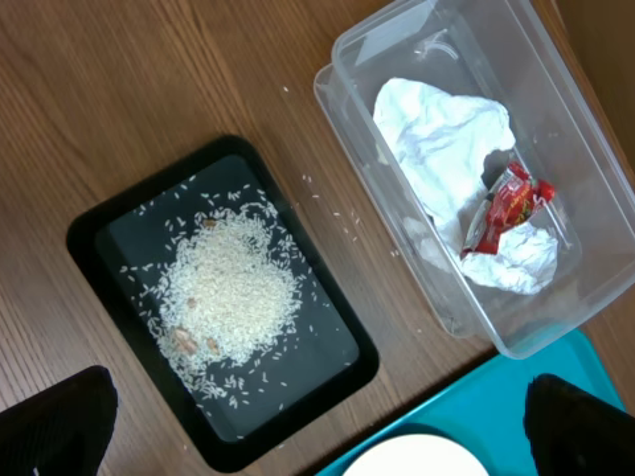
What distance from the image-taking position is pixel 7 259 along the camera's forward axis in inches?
15.68

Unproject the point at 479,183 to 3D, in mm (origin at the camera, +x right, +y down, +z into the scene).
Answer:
(168, -57, 443)

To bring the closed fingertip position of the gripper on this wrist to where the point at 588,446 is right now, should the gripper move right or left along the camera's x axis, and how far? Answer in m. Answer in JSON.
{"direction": "right", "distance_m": 0.047}

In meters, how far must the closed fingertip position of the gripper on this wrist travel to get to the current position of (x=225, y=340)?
0.35

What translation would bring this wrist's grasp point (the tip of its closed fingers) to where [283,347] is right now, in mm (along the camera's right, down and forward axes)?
(-34, 76, 338)

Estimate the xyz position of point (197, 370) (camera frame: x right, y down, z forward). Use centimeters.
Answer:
(-11.7, 13.0, 42.0)

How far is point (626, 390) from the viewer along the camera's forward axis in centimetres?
49.6

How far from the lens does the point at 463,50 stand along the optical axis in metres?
0.47

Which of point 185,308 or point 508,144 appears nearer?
point 185,308

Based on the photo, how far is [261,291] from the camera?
431mm

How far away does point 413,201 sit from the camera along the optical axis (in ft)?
1.18

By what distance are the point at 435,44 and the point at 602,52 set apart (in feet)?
0.65

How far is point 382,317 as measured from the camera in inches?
17.79

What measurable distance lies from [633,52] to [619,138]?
102 mm

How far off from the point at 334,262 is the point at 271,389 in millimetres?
142

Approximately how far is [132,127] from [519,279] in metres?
0.41

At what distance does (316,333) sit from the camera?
439mm

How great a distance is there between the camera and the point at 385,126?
0.44 m

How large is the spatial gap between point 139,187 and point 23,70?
0.505 feet

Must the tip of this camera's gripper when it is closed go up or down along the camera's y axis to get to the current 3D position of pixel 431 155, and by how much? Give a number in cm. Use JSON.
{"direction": "up", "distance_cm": 11.6}

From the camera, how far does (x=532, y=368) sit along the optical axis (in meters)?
0.47

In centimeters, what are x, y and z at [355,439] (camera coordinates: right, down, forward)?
(3.9, 20.9, 44.3)

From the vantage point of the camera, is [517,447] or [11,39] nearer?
[11,39]

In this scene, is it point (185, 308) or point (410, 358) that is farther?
point (410, 358)

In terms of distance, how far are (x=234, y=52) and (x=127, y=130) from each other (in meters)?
0.13
